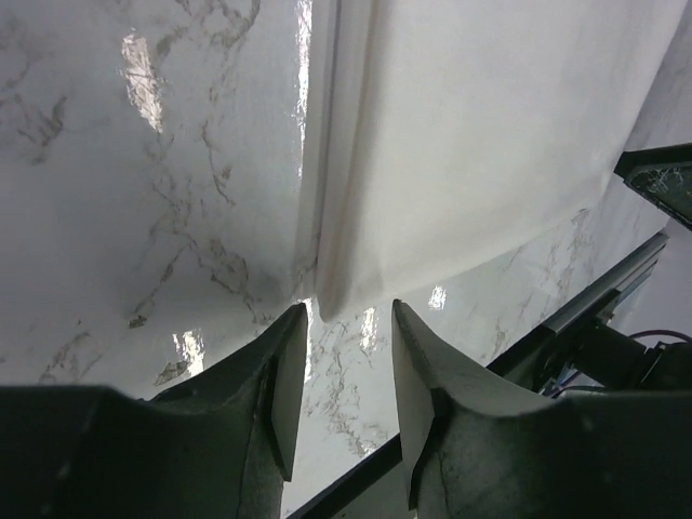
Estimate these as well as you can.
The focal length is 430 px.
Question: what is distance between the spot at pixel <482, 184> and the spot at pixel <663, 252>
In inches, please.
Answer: Approx. 26.4 inches.

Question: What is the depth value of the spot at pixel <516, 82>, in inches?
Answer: Approx. 6.6 inches.

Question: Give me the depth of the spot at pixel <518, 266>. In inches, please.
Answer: Approx. 11.4 inches.

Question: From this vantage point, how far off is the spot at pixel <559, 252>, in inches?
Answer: Approx. 13.2 inches.

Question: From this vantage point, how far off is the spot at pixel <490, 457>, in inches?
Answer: Approx. 2.0 inches.

